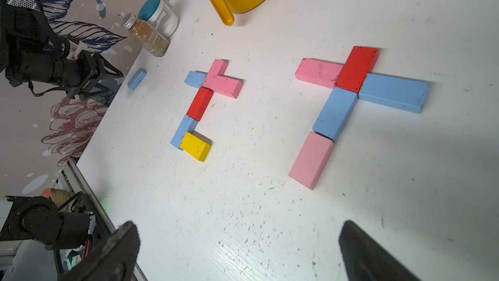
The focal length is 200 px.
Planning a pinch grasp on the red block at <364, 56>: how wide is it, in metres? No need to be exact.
0.03 metres

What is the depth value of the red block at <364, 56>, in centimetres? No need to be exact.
26 centimetres

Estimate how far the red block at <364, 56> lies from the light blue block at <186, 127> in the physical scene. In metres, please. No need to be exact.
0.30 metres

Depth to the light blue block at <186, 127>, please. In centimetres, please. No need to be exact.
39 centimetres

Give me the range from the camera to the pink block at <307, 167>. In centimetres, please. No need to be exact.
25 centimetres

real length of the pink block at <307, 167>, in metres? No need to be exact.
0.06 metres

